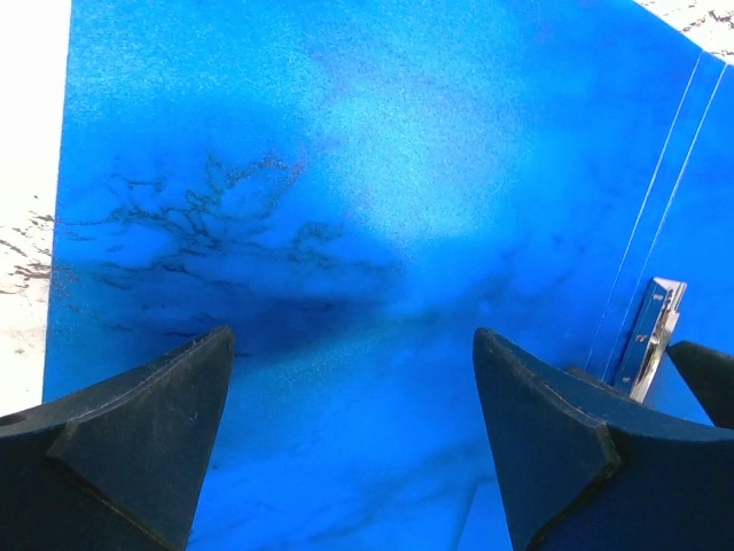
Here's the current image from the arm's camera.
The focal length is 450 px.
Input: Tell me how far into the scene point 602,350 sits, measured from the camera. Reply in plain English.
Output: The depth of point 602,350 is 0.239 meters.
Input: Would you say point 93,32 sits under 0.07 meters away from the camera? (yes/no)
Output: No.
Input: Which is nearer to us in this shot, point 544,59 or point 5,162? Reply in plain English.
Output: Comparing point 544,59 with point 5,162, the nearer to the camera is point 5,162.
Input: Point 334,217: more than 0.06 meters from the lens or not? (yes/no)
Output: Yes.
